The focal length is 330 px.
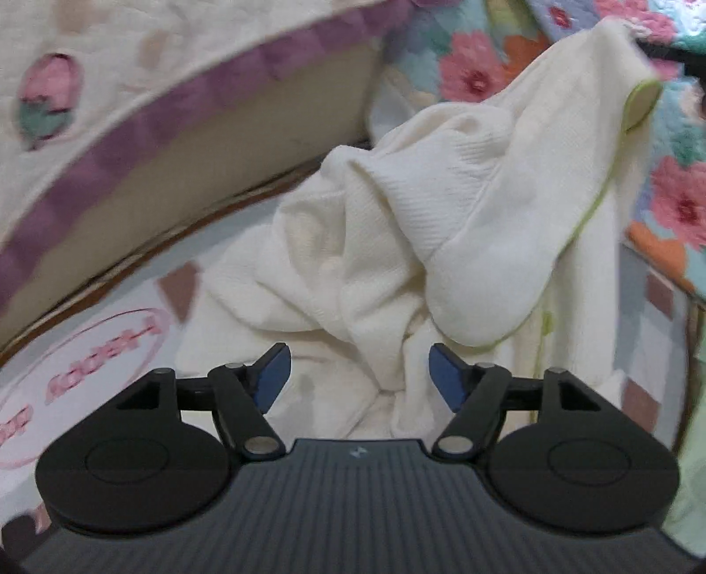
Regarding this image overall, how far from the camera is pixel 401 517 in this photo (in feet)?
0.140

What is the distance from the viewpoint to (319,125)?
1.321 feet

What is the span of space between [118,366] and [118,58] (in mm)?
265

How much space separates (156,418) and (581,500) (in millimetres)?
91

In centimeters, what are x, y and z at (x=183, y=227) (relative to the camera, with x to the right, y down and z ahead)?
(-19.2, -6.1, 32.6)

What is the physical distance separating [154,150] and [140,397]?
0.889ft

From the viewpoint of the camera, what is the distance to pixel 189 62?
21.8cm

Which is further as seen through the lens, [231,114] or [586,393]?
[231,114]

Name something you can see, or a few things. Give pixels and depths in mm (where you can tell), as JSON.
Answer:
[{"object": "floral quilt", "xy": [480, 66]}, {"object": "printed mat", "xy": [110, 353], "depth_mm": 227}, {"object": "purple-edged cushion", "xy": [132, 132], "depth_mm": 221}, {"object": "cream garment", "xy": [353, 247]}]

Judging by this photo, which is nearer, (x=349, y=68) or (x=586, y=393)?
(x=586, y=393)

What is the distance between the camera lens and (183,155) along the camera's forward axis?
0.283 m

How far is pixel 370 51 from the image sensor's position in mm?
364

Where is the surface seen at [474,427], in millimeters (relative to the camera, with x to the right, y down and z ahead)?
(27, 33, 66)

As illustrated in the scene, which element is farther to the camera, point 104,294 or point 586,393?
point 104,294

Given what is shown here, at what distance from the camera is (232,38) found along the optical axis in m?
0.228

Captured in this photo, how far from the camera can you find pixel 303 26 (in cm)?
26.1

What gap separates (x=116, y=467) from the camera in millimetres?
44

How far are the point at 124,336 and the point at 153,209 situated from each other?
0.454 ft
